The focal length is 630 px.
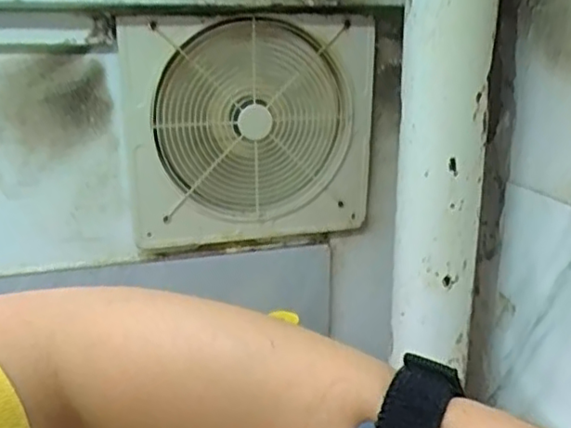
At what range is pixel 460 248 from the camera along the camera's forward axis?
0.839m

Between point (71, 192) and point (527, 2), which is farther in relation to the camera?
point (71, 192)

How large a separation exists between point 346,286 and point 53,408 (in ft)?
2.845

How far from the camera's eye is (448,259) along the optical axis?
32.95 inches

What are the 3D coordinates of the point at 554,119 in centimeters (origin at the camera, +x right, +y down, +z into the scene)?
(34.0, -12.0, 80.4)

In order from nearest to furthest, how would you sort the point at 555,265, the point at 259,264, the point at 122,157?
the point at 555,265
the point at 122,157
the point at 259,264

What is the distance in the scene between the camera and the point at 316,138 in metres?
0.982

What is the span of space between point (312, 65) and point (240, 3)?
14.7cm

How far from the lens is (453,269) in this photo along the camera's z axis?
0.841 m

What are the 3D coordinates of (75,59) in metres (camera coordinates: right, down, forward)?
(-0.306, -0.225, 0.926)

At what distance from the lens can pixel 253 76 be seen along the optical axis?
3.163ft

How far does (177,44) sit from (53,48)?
189 mm

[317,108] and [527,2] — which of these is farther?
[317,108]

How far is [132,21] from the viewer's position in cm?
89.9

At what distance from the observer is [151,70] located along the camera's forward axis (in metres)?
0.883

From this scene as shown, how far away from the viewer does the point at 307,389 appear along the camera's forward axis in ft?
0.708

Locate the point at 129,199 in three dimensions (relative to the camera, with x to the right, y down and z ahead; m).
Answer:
(-0.230, -0.022, 0.933)

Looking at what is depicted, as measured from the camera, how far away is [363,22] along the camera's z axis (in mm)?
951

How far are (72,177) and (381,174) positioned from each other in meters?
0.473

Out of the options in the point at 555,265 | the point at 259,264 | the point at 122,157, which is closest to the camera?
the point at 555,265

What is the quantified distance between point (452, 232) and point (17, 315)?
0.673 metres

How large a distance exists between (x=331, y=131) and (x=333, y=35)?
142mm

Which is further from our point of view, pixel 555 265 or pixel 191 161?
pixel 191 161
